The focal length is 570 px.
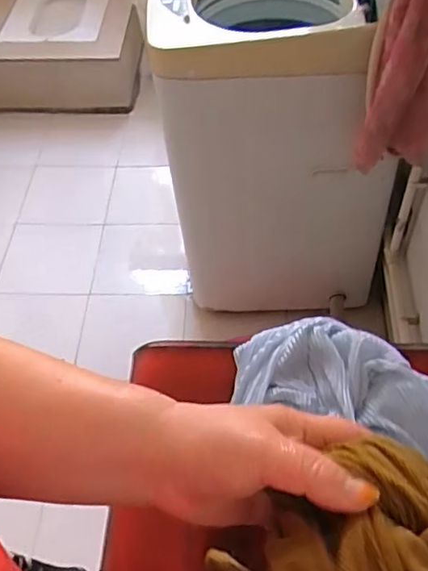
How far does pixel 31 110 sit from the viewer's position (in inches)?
89.82

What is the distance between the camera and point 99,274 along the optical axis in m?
1.92

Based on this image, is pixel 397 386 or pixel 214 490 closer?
pixel 214 490

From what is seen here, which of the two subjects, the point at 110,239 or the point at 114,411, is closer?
the point at 114,411

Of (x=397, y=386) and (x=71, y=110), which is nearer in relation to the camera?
(x=397, y=386)

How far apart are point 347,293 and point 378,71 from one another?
2.398ft

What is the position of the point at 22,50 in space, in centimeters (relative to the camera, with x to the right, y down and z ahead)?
(-70.8, -86.8, 217.4)

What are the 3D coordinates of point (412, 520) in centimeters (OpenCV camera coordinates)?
(9.5, 11.4, 26.5)

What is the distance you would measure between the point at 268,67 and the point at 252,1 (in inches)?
13.84

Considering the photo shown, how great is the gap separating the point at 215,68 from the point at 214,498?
87.2 centimetres

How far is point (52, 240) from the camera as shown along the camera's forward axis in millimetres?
2009

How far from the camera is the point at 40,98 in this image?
2243 mm

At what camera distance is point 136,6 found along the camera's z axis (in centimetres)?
216.3

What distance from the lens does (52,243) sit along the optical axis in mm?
2006

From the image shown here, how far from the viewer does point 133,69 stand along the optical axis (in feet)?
7.05

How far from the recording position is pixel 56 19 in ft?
7.93

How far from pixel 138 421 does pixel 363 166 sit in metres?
0.86

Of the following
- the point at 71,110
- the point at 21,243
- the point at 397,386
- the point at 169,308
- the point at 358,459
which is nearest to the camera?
the point at 358,459

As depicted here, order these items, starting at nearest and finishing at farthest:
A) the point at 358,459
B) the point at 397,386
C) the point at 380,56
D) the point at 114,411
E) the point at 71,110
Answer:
the point at 358,459 → the point at 114,411 → the point at 397,386 → the point at 380,56 → the point at 71,110

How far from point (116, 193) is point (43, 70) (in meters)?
0.54

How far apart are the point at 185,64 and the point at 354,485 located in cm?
90.4

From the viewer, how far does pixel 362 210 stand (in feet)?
4.43

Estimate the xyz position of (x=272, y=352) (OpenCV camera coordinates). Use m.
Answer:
(0.065, 0.074, 0.620)
